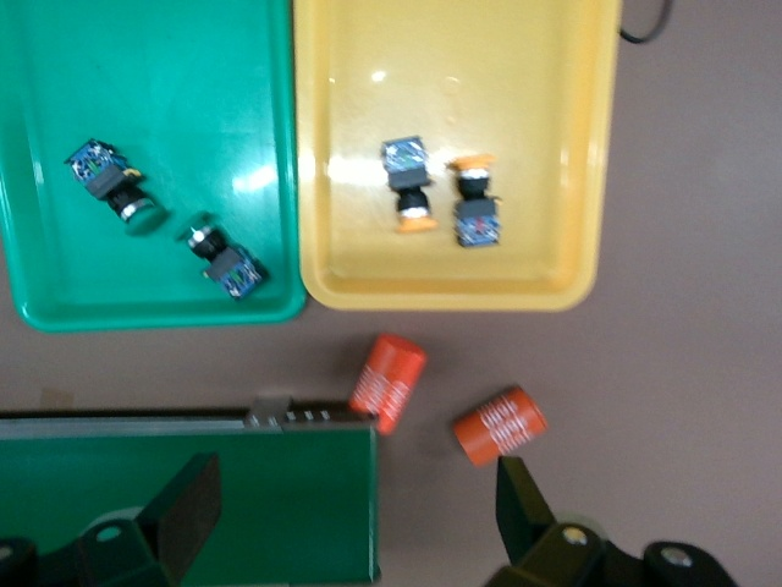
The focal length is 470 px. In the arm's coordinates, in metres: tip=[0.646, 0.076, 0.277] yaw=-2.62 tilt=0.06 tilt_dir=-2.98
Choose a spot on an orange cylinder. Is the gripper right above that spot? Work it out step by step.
Orange cylinder: at (508, 421)
Spot straight below the gripper: (362, 316)
Gap right in the picture ≈ 0.136 m
Gap up in the picture ≈ -0.099 m
Picture right, in the arm's axes = (cos(yaw), sin(yaw)) = (cos(-2.62), sin(-2.62)) = (-0.867, -0.498)
Picture up, in the arm's axes = (-sin(yaw), cos(yaw)) = (0.498, -0.867)
Move = gap right · picture right + gap up · picture up = 0.136 · (-0.867, -0.498) + (-0.099) · (0.498, -0.867) = (-0.167, 0.018) m
New position = tip + move = (0.646, 0.076) + (-0.167, 0.018) = (0.479, 0.094) m
Length of the move = √((-0.167)² + 0.018²) = 0.168 m
Lined up (within 0.02 m)? 0.168 ≥ 0.02, so no
